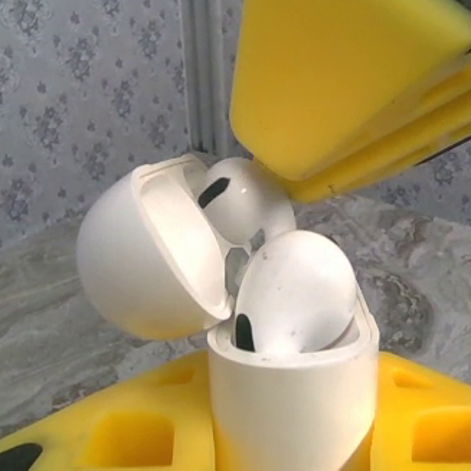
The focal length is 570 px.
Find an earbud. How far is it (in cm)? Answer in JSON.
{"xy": [297, 294], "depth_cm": 6.7}
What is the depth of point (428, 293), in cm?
53.1
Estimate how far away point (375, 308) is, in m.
0.509
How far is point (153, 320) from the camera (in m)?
0.065
